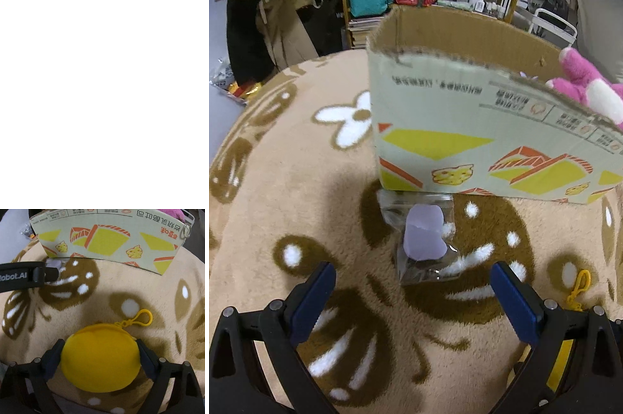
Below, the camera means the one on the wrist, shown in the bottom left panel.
depth check: the beige rug at column 155, row 284 vs the yellow pouch at column 100, row 358, which is farther beige rug
What depth does the camera see the cardboard box at column 108, row 240 at, in cm? Digits only. 11.5
Distance of the surface at column 87, row 348 from the lens, in cm? Digits only. 8.6
How far away from the viewer does the surface at column 172, row 312 sit, in cm? Digits only. 12.9
Which sits in front relative to the camera, the surface at column 93, row 352 or the surface at column 19, row 315? surface at column 93, row 352
So how far away from us is the surface at column 156, row 297 in this picture, in cm? Digits only. 13.7
Would you say the surface at column 137, row 360 sits under 4 centimetres away from the camera? True or false? False
